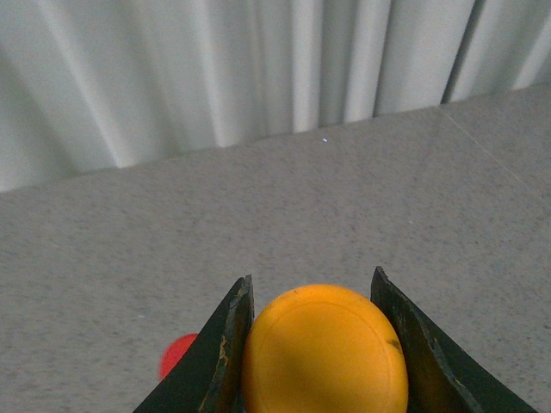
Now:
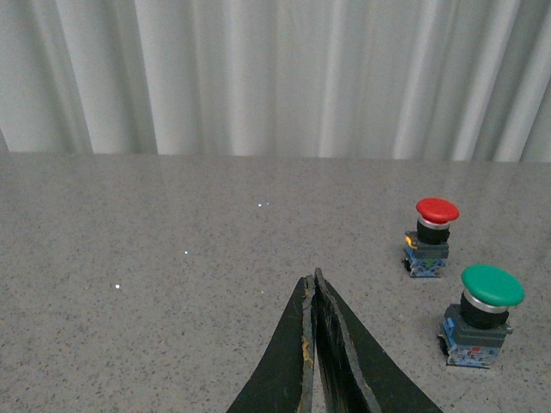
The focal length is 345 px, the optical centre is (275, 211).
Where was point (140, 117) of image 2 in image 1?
out of view
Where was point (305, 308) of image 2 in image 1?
on the gripper
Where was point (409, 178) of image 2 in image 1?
[232, 185]
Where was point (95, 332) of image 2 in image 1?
out of view
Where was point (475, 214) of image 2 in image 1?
[303, 247]
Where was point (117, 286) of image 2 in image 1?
out of view
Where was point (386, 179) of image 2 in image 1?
[201, 194]
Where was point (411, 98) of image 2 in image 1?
[214, 69]
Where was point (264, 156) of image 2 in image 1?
[41, 178]
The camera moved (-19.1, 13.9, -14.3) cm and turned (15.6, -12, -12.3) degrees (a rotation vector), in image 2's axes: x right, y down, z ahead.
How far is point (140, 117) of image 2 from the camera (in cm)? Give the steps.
Same point in image 1: out of view, so can't triangulate
Estimated depth ≈ 65.5 cm
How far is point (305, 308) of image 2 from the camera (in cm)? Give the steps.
Same point in image 1: it moves with the camera, so can't triangulate
Estimated depth ≈ 8.2 cm
